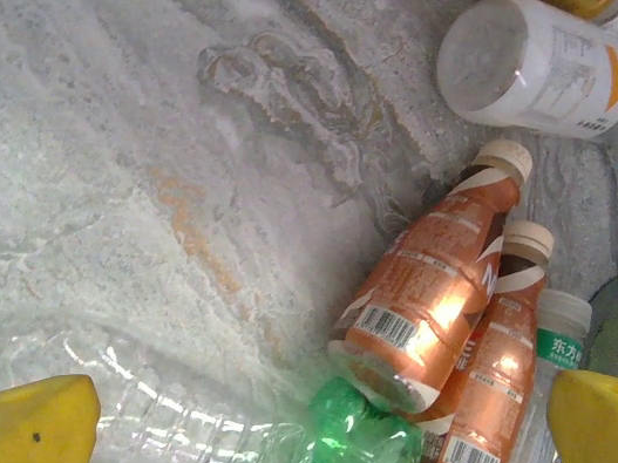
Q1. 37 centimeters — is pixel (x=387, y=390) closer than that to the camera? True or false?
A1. True.

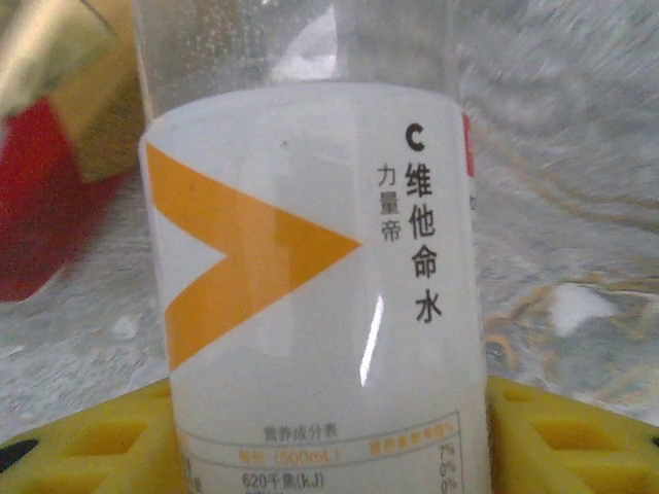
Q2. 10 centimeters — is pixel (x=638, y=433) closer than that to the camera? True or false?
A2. True.

